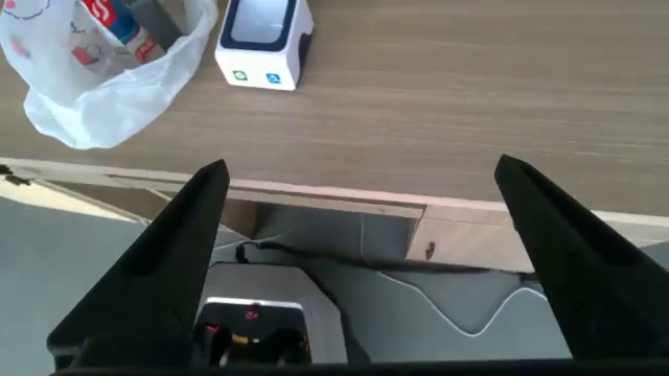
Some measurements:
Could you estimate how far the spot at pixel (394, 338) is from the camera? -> 99.4 centimeters
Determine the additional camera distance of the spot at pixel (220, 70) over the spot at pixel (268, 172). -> 5.8 centimeters
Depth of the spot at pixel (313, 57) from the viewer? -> 42.2 centimeters
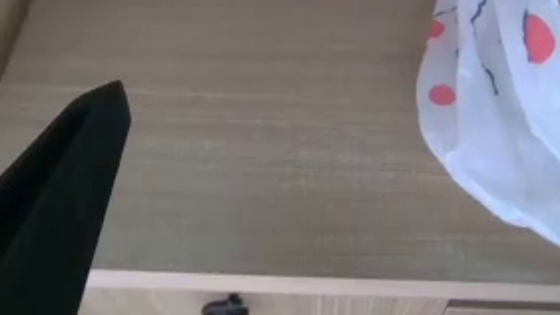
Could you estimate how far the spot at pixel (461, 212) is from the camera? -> 38.3 centimeters
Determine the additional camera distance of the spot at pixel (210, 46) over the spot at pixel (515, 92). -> 10.7 centimeters
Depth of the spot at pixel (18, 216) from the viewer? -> 9.3 centimeters
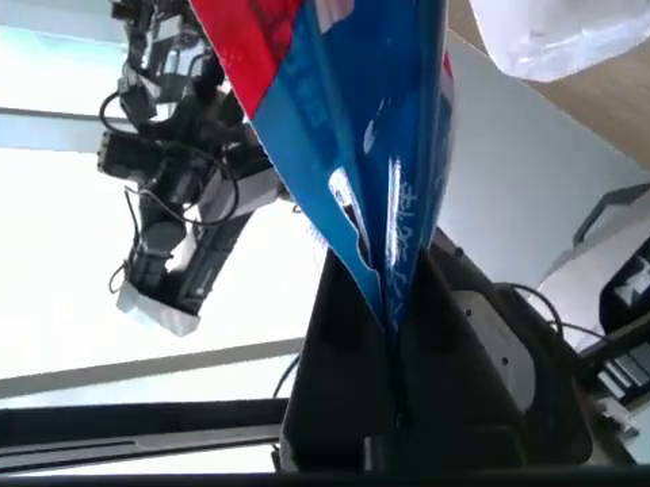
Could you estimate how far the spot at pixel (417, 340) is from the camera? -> 8.0 centimeters
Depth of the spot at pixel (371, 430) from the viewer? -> 7.2 centimeters
